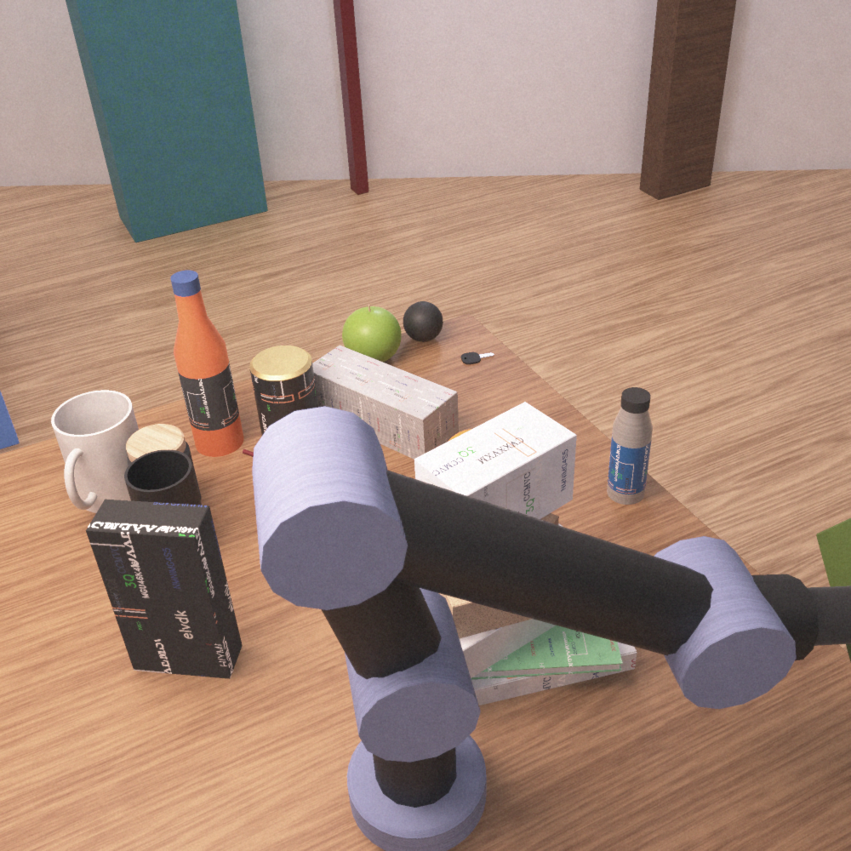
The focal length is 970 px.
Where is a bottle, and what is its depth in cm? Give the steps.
Location: (630, 448)
Edges: (611, 443), (649, 448)
Apparent size = sqrt((649 - 611)**2 + (448 - 443)**2) = 38 px
Actual size ~ 4.0 cm
Distance = focal length * actual size / apparent size = 970 * 4.0 / 38 = 102.1 cm
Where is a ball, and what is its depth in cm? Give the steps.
Location: (423, 321)
Edges: (408, 307), (437, 335)
Apparent size = sqrt((437 - 408)**2 + (335 - 307)**2) = 40 px
Actual size ~ 5.5 cm
Distance = focal length * actual size / apparent size = 970 * 5.5 / 40 = 133.4 cm
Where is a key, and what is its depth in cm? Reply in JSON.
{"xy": [474, 357], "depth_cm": 133.1}
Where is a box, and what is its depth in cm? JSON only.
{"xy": [507, 463], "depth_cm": 78.5}
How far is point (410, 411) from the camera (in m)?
1.127
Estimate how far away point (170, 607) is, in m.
0.860
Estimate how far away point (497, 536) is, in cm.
61.9
